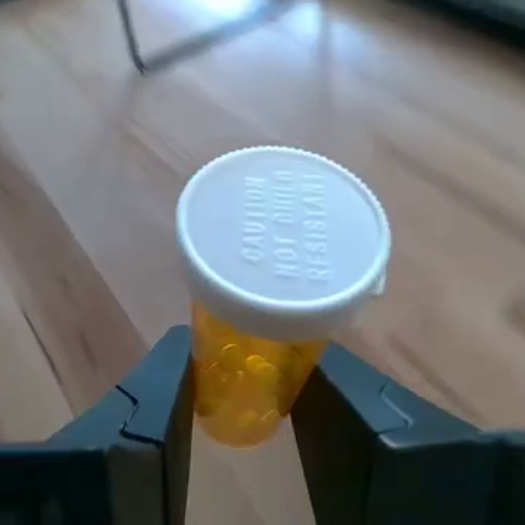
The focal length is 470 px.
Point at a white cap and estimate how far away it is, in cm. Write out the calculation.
Pixel: (282, 220)
Opposite edges: (180, 244), (390, 244)
Apparent size = 390 - 180 = 210 px
Physical size ≈ 2.6 cm
Depth = focal length × physical size / apparent size = 470 × 2.6 / 210 = 5.8 cm
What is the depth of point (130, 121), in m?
0.325
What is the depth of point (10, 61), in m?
0.397
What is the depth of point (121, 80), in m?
0.356
